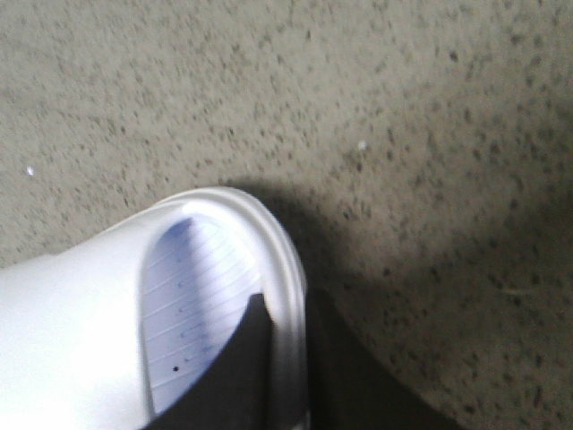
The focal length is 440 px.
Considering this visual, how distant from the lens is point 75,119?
0.238m

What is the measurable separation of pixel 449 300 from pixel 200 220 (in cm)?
8.3

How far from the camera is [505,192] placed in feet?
0.394

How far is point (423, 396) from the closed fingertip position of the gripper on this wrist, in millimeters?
43

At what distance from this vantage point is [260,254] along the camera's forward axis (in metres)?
0.116

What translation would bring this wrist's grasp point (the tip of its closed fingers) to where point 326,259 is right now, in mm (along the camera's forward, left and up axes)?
(29, -11, 14)

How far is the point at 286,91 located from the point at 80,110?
132mm

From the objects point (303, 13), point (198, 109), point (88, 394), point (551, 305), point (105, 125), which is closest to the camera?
point (551, 305)

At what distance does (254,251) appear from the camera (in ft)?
0.391

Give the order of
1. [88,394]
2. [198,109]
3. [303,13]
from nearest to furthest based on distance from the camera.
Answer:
[88,394] → [303,13] → [198,109]

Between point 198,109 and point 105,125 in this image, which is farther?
point 105,125

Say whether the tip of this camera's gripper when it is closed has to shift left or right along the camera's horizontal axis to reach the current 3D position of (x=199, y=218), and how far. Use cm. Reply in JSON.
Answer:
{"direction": "left", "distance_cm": 3.2}

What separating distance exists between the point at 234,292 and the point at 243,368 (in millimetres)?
73

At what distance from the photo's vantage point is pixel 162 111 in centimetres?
20.0

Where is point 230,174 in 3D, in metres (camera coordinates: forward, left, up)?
(0.173, 0.024, 0.012)

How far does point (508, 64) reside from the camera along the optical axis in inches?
4.89

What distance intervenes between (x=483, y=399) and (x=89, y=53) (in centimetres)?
24.1

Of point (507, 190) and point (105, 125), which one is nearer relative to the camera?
point (507, 190)

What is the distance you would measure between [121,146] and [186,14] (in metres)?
0.069

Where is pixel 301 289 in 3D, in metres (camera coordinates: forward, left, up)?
(0.110, -0.003, -0.021)

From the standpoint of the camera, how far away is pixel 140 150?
0.205m

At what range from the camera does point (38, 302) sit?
161 mm

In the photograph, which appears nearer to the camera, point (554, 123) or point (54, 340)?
point (554, 123)

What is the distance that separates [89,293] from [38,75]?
17.9 cm

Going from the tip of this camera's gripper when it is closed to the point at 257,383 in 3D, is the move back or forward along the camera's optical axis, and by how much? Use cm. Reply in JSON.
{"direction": "back", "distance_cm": 4.4}

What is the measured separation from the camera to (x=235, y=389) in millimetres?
72

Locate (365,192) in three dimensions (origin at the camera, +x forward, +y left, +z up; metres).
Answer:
(0.142, -0.025, 0.004)
